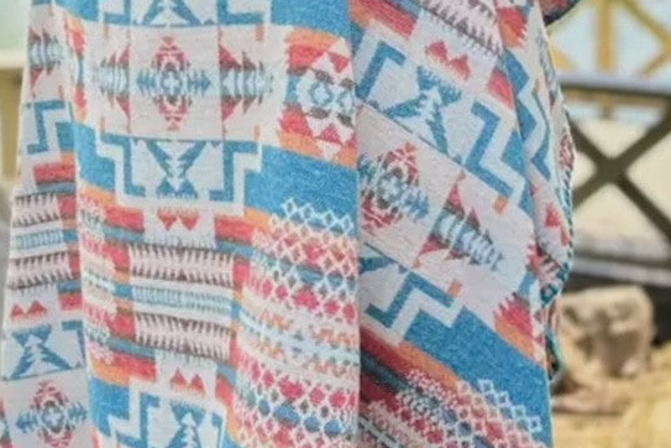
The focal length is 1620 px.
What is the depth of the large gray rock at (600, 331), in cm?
284.6
